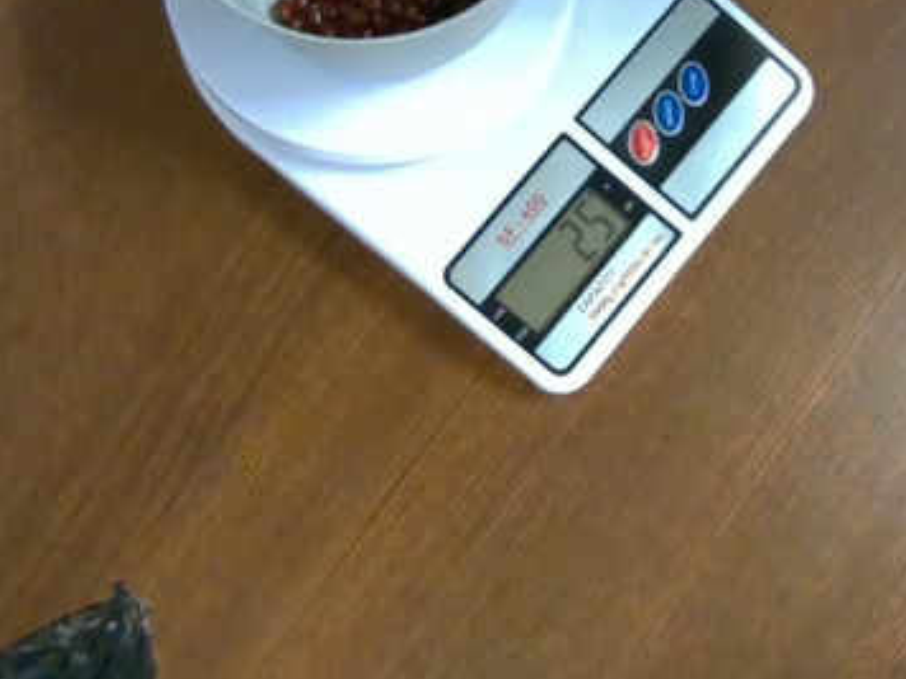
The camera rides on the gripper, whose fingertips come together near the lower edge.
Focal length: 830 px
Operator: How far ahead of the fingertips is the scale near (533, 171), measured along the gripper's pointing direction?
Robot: 22.0 cm
